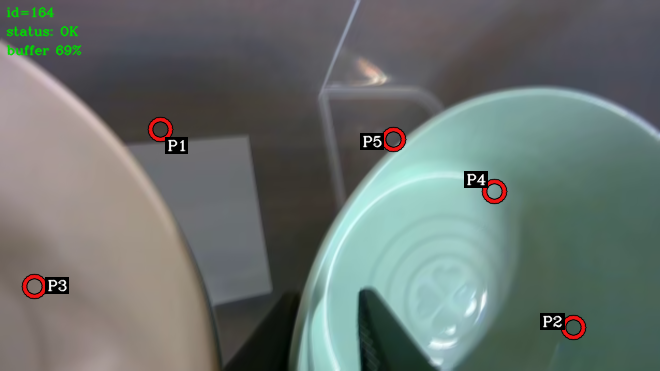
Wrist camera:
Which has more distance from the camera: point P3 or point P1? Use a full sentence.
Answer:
From the camera's viewpoint, the farther of point P1 and point P3 is point P1.
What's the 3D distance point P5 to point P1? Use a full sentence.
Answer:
In the real scene, point P5 and point P1 are separated by 120 mm, point to point.
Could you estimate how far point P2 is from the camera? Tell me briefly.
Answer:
Point P2 appears at a camera distance of 138 mm.
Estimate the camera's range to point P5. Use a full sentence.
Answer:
The distance between the lens and point P5 is 197 mm.
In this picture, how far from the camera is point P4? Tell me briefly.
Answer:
The depth at point P4 is 138 mm.
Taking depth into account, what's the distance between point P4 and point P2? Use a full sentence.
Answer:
The distance of point P4 from point P2 is about 64 mm.
